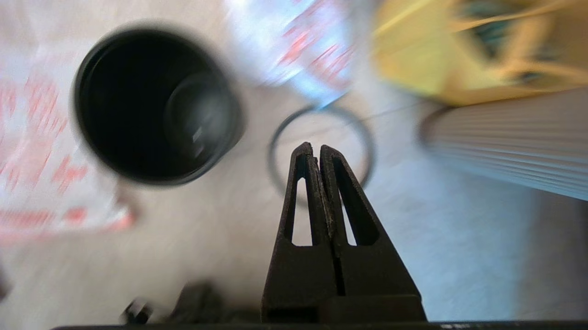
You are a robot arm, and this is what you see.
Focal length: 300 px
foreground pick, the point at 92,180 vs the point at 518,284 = point at 92,180
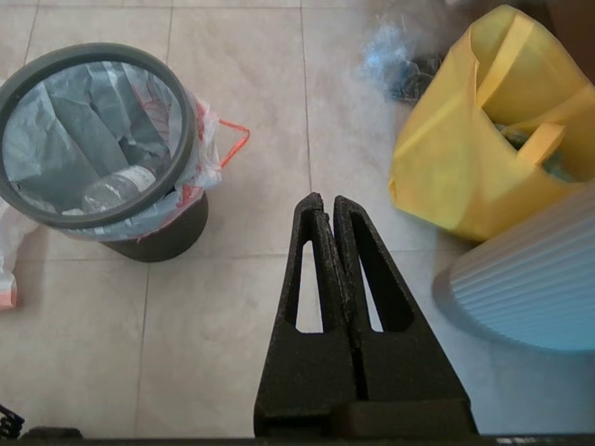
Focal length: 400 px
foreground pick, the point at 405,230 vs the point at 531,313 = point at 531,313
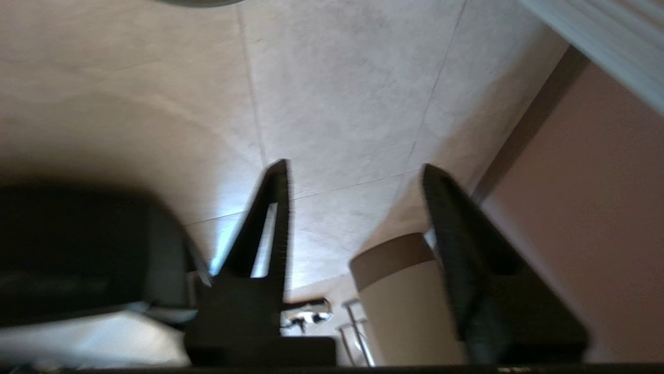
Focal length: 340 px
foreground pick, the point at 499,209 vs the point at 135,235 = point at 135,235
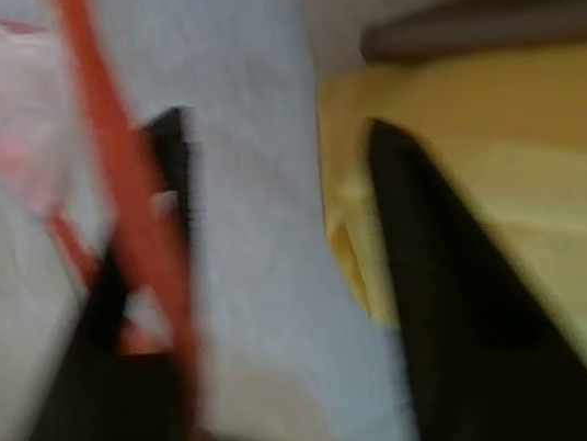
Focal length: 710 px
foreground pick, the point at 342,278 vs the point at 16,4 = point at 16,4
